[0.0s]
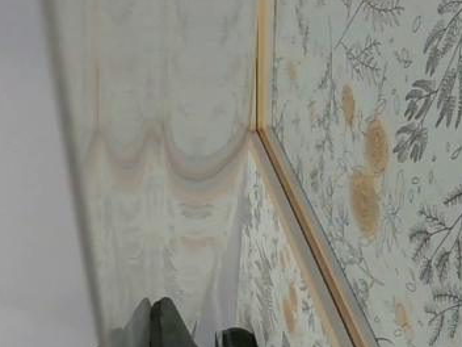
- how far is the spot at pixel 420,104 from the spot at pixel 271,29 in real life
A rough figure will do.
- 236 millimetres.
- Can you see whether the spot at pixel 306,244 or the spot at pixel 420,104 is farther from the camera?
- The spot at pixel 306,244.
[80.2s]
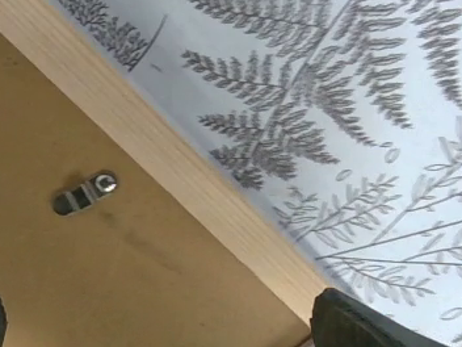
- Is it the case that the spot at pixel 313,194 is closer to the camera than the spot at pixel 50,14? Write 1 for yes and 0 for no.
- 0
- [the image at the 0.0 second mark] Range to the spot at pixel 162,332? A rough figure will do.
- 106 millimetres.
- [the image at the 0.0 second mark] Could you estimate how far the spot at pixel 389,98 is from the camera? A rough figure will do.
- 282 millimetres.
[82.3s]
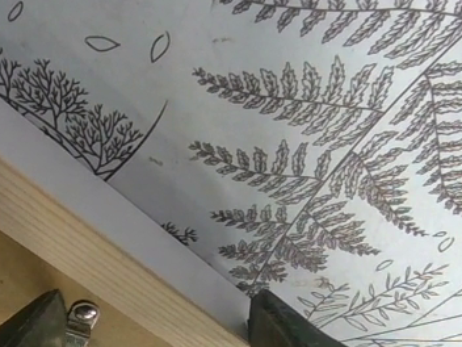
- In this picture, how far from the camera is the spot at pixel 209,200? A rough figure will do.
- 145 millimetres.
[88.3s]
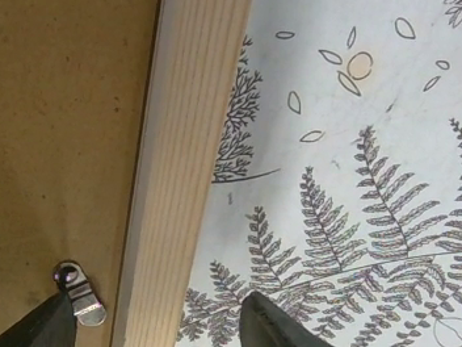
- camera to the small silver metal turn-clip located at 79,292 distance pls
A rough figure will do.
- 140 millimetres.
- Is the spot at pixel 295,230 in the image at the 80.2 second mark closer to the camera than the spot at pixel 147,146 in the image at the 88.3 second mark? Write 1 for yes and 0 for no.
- 0
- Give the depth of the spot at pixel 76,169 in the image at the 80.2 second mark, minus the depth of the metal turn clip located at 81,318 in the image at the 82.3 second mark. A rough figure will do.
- 32 millimetres.
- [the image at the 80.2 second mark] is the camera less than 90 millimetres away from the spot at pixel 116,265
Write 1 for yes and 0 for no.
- 0
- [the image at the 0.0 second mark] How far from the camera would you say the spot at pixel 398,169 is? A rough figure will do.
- 284 millimetres.
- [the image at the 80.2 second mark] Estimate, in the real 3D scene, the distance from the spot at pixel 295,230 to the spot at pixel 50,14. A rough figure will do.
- 107 millimetres.
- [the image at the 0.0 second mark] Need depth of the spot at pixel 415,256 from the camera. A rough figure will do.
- 277 millimetres.
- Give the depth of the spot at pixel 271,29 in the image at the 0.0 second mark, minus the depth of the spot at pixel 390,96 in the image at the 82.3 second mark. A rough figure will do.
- 334 millimetres.
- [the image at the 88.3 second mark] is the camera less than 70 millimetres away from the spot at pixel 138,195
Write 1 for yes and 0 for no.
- 0
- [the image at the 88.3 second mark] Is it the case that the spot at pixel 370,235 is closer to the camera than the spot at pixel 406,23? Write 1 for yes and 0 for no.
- 0
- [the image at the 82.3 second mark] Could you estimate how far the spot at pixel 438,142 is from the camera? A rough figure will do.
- 144 millimetres.
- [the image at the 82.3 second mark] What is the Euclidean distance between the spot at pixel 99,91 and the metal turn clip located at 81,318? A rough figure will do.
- 61 millimetres.
